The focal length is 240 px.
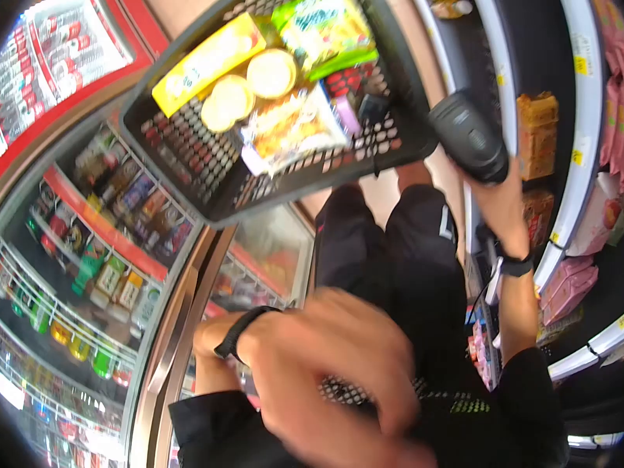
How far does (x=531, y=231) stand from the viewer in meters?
0.528

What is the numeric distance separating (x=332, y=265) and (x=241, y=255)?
0.626 meters

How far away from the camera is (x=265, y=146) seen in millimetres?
425

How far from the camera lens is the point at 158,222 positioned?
2.348ft

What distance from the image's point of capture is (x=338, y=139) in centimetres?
39.1

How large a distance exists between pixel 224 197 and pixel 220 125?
0.599ft

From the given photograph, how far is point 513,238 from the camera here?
20.0 centimetres

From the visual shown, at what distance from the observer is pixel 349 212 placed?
558mm

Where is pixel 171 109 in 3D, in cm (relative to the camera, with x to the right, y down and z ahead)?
(-26.3, -22.4, 34.3)

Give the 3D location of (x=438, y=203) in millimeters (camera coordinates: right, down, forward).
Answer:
(306, -72, 519)

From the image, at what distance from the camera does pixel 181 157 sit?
0.465 m

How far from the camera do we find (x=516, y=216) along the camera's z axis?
0.187 metres

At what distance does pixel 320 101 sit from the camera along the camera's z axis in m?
0.349

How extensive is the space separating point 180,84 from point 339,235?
44.2 cm

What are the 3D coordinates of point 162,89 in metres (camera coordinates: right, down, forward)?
(-0.275, -0.254, 0.311)
